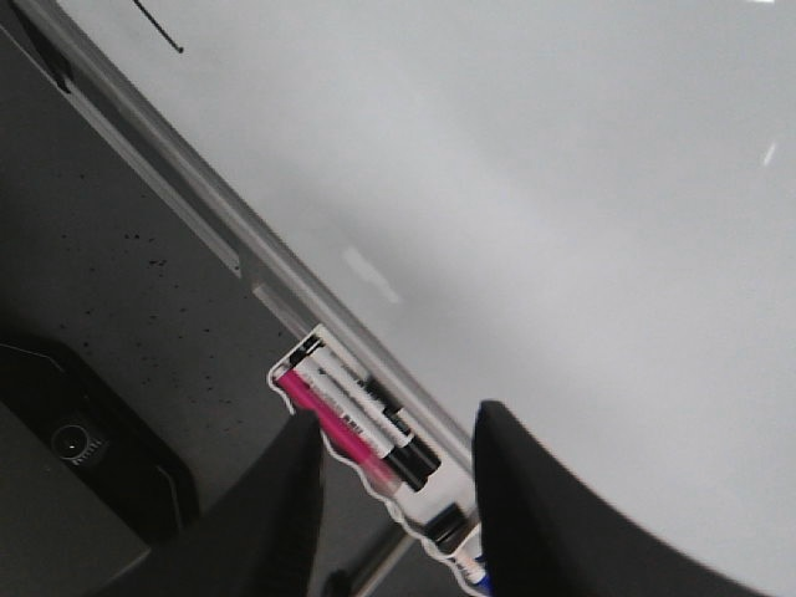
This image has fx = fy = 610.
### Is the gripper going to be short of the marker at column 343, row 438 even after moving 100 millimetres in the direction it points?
Yes

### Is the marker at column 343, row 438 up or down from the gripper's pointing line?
Down

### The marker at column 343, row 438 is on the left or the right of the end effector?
Left

